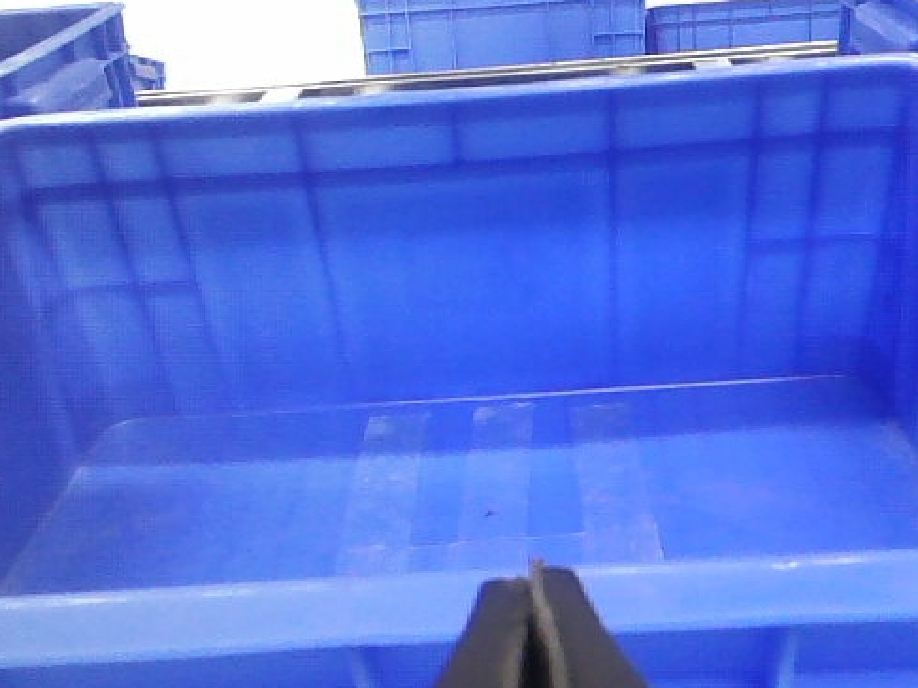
### How far must I translate sideways so my jaws align with the blue crate near 747,345?
My estimate is 0.112m right.

### How far does the arm still need to advance before the fingertips are even with the blue crate near 747,345?
0.329m in the pointing direction.

